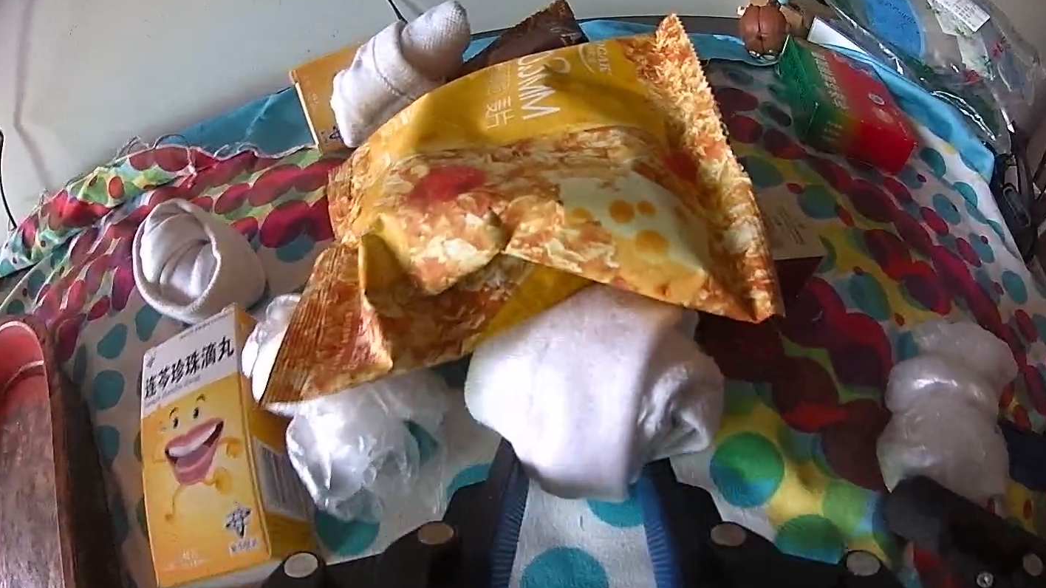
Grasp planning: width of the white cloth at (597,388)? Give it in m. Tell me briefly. Roughly 0.048 m.
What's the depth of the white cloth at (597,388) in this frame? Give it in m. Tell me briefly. I'd say 0.096 m.
